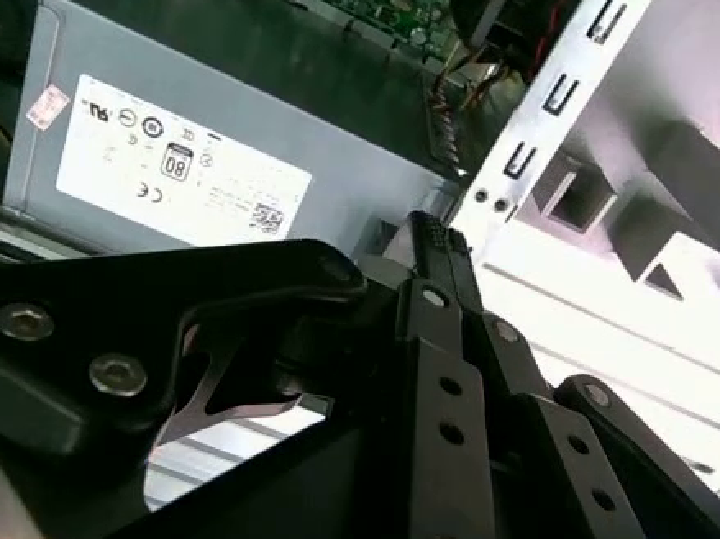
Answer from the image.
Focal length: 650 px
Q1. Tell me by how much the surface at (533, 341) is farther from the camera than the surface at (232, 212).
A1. 210 millimeters

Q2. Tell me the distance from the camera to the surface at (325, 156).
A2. 213 millimeters

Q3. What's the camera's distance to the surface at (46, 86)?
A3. 207 millimeters

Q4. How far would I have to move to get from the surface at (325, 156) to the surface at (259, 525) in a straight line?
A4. 159 millimeters

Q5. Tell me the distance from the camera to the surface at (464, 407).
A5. 90 millimeters

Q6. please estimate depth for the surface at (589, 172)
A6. 353 millimeters

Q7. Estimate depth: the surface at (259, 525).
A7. 67 millimeters

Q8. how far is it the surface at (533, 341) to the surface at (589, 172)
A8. 131 millimeters

